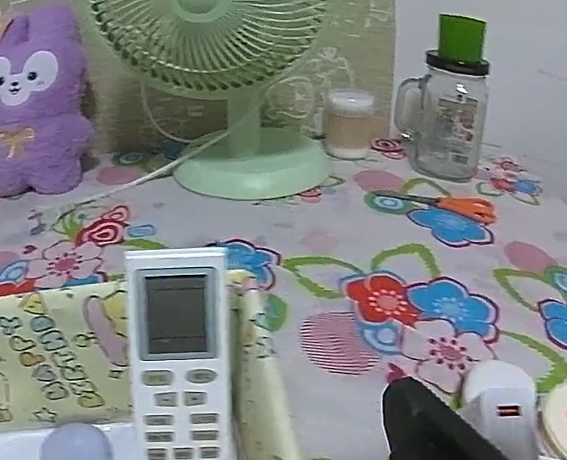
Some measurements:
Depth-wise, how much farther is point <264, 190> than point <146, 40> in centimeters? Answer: by 10.4 centimeters
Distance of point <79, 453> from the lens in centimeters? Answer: Depth: 24.3 centimeters.
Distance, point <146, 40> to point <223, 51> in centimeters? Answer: Close to 6.7 centimeters.
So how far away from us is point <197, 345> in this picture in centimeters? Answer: Approximately 22.2 centimeters.
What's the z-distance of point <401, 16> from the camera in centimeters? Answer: The depth is 64.0 centimeters.
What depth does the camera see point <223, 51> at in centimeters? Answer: Its depth is about 43.0 centimeters.
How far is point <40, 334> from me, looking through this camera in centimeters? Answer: Somewhere near 23.4 centimeters.
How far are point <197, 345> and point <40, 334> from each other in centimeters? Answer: Around 8.1 centimeters.
